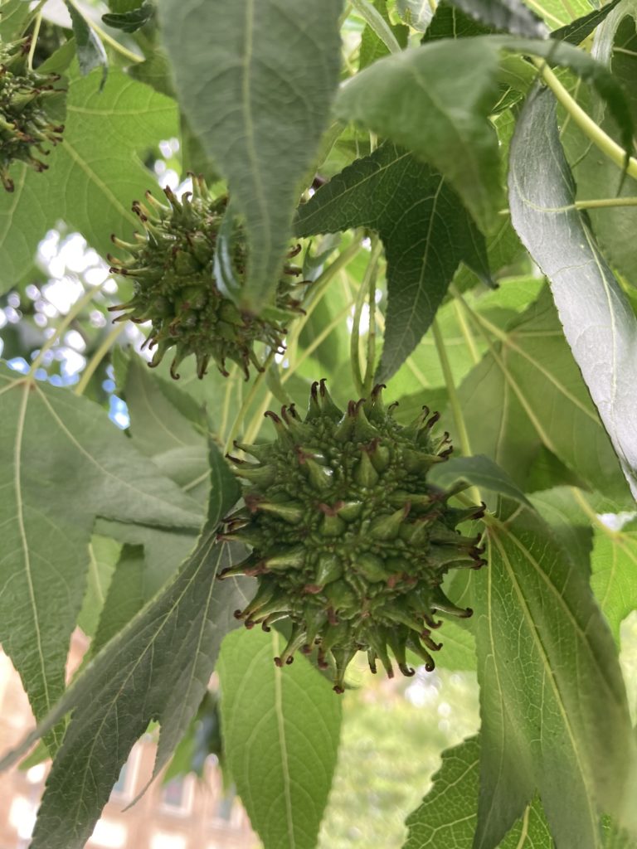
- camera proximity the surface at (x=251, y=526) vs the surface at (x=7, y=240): The surface at (x=251, y=526).
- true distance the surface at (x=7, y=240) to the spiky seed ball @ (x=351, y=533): 3.9 inches.
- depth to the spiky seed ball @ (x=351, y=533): 7.1 inches.
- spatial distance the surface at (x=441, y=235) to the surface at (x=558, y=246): 0.6 inches.
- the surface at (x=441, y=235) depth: 7.1 inches.
